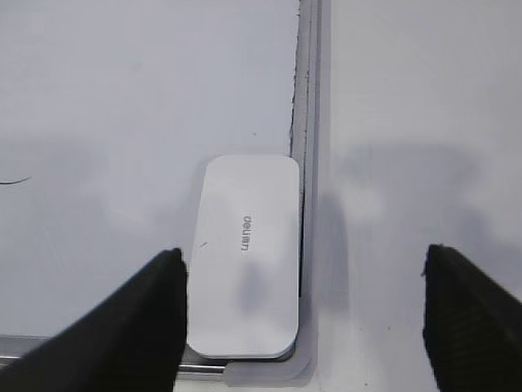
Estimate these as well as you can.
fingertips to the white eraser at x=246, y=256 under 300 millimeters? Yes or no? yes
